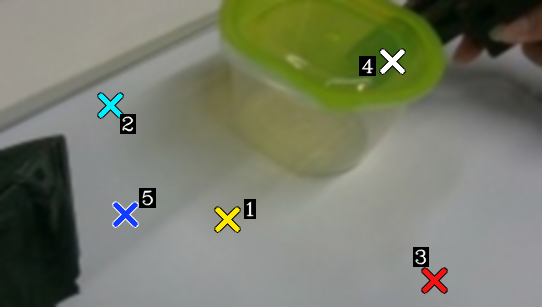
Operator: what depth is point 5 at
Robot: approx. 9.1 in
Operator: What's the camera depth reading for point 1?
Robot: approx. 9.5 in
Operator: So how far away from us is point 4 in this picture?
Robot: approx. 10.4 in
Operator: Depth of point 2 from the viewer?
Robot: approx. 10.9 in
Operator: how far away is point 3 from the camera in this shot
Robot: approx. 9.4 in
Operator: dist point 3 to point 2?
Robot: approx. 6.9 in
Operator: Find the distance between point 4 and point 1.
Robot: approx. 4.3 in
